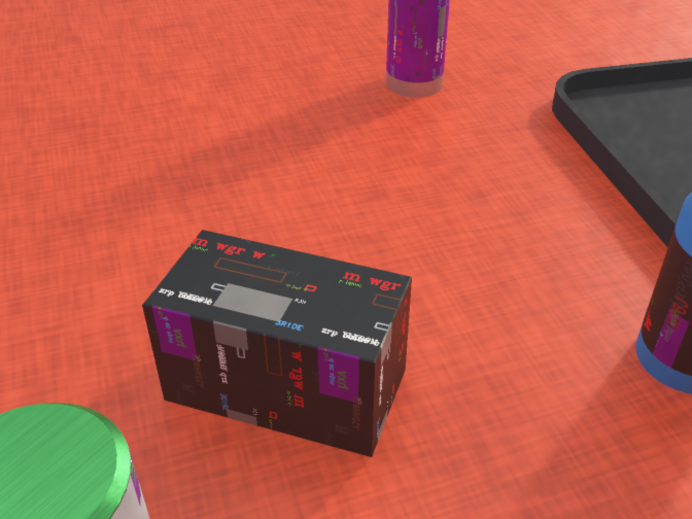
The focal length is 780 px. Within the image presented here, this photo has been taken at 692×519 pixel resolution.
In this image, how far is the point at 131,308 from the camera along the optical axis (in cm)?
51.5

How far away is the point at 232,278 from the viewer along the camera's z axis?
1.384 ft

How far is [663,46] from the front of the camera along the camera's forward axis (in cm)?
82.0

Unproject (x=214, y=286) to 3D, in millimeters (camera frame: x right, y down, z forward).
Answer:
(-69, 14, 417)

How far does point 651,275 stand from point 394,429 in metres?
0.227

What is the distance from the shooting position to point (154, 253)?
21.95 inches

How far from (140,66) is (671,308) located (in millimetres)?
556

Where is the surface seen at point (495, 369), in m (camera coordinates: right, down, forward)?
(0.091, 0.067, 0.474)

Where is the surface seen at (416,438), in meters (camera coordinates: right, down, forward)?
(0.039, 0.099, 0.435)

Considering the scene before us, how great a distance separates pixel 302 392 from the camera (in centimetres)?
40.9

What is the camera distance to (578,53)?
807mm

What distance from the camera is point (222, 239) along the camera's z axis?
447 millimetres

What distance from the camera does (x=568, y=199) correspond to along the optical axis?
0.608m

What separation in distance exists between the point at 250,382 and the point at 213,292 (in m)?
0.051

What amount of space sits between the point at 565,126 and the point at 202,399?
418mm

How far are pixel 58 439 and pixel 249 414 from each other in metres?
0.147

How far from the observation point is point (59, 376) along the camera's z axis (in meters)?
0.472
